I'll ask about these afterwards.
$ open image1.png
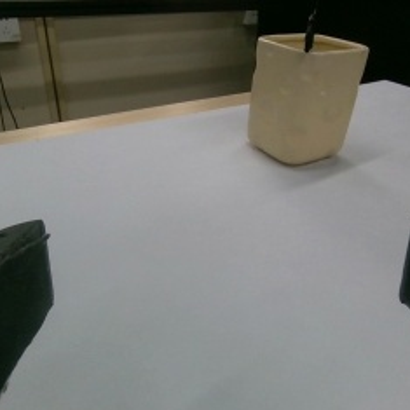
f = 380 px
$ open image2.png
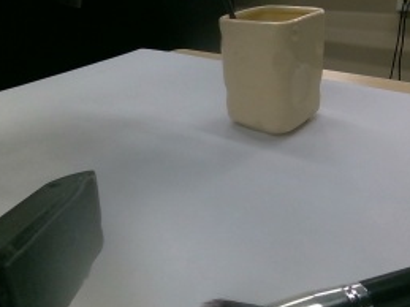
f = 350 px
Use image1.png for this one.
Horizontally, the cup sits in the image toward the right.
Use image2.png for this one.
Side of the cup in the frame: right.
